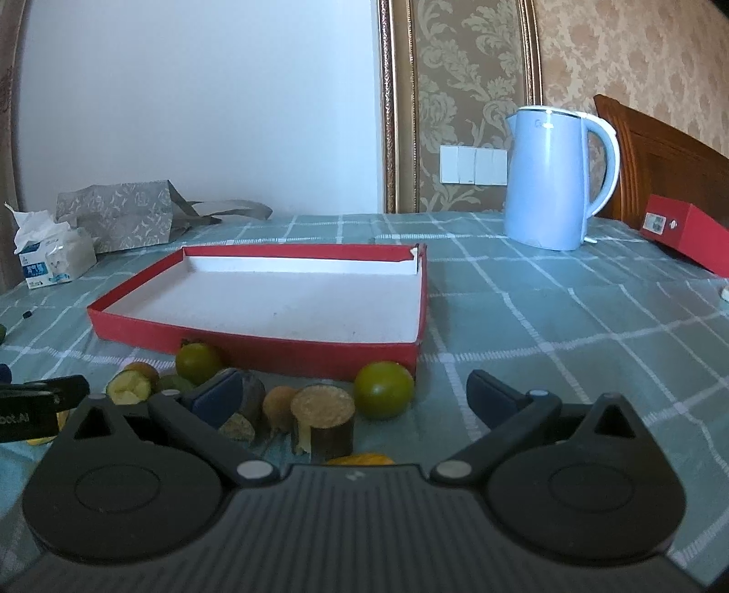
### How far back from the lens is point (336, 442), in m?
0.159 m

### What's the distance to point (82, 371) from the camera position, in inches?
9.0 in

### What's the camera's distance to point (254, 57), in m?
0.683 m

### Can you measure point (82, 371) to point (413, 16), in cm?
87.1 cm

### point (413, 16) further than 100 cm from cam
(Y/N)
N

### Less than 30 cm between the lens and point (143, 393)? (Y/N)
Y

